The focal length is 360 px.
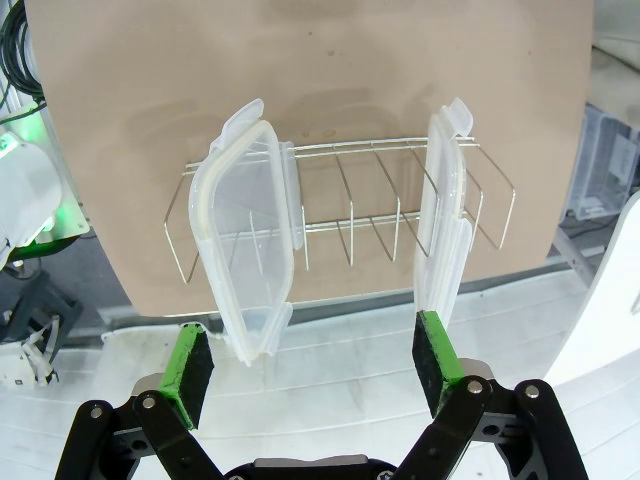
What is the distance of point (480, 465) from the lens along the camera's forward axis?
3.672 feet

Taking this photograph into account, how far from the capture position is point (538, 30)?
28.5cm

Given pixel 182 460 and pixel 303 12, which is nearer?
pixel 182 460

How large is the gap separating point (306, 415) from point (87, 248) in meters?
1.26

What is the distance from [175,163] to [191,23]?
0.14m

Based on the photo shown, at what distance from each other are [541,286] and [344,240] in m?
1.79

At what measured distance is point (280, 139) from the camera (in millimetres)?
344

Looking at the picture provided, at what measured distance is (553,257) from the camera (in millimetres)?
1782

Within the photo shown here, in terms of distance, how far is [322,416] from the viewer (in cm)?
137.2

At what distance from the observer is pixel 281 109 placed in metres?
0.33

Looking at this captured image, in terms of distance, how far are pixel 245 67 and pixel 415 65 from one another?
15.9cm

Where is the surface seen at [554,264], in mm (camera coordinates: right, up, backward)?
(1328, -105, -1802)

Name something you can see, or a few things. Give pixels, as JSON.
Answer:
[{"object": "wire rack", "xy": [340, 200]}]

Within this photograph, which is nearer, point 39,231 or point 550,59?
point 550,59

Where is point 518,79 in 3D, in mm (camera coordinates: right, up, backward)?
(206, 177, -318)

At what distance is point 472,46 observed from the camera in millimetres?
298

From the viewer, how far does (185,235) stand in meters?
0.40

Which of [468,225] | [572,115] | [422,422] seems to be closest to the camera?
[468,225]
